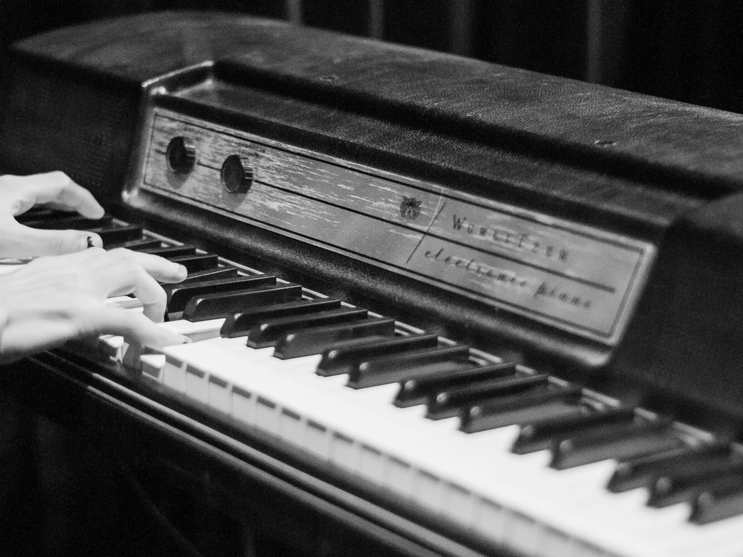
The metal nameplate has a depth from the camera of 1.27 m.
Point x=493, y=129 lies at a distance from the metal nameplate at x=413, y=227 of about 0.10 m.
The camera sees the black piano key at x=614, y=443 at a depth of 1.04 m.
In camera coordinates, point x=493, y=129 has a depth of 1.27 m.
